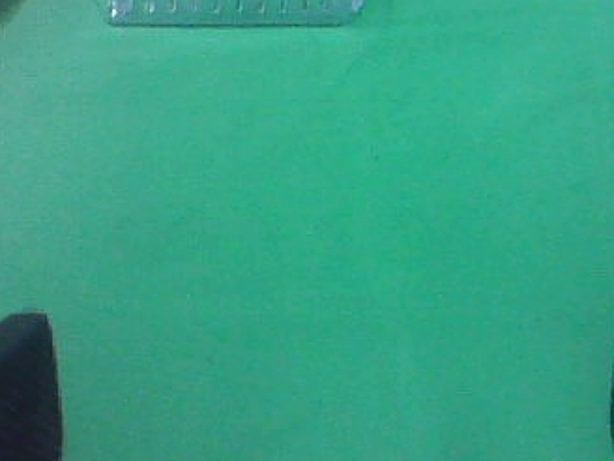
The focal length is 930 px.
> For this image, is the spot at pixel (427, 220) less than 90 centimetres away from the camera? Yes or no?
Yes
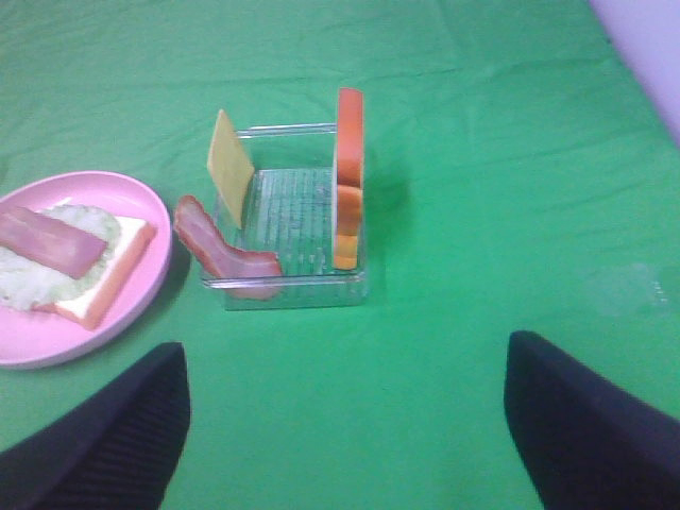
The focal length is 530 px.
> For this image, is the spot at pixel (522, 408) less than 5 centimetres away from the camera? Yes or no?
No
